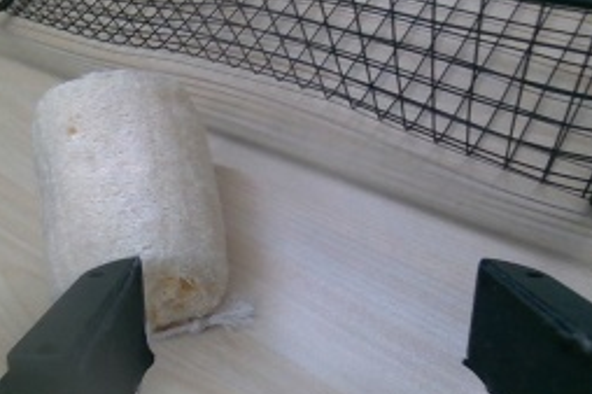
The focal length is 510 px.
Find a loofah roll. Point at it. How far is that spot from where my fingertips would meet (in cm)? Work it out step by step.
Where the fingertips would meet: at (302, 287), depth ≈ 11.2 cm
Loofah roll: at (124, 199), depth ≈ 15.4 cm
Ahead = object depth - fingertip depth = 15.4 - 11.2 = 4.2 cm
Right of the fingertips ≈ -5.1 cm
Down from the fingertips ≈ -2.4 cm
Distance = √(ahead² + right² + down²) = √(4.2² + (-5.1)² + (-2.4)²) = 7.0 cm
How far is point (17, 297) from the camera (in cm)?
22.7
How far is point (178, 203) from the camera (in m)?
0.157
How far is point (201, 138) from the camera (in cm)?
18.6
